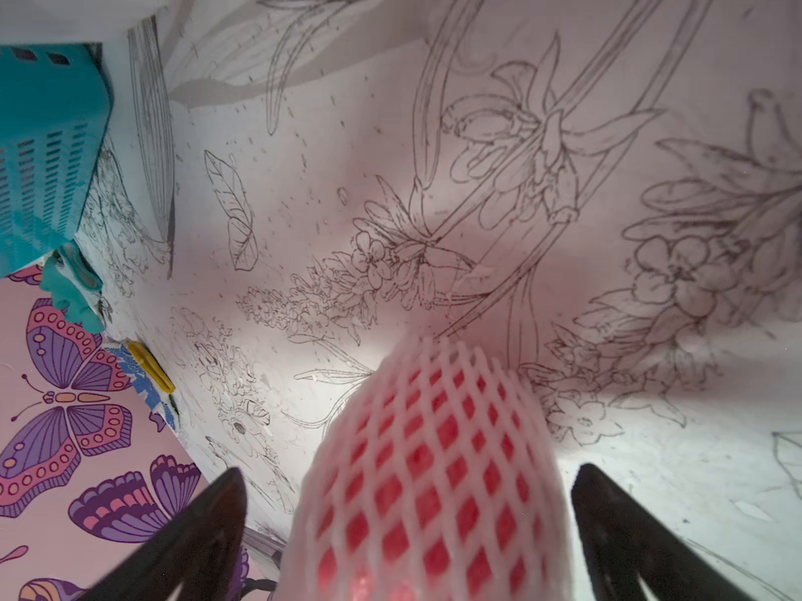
Question: How much must you move, and which ways, to put your fingers on the teal perforated plastic basket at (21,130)?
[A] 20 cm to the right; 8 cm up; 12 cm forward [B] 20 cm to the left; 8 cm up; 12 cm forward [C] 20 cm to the left; 8 cm down; 12 cm forward [D] 20 cm to the right; 8 cm down; 12 cm forward
Answer: [B] 20 cm to the left; 8 cm up; 12 cm forward

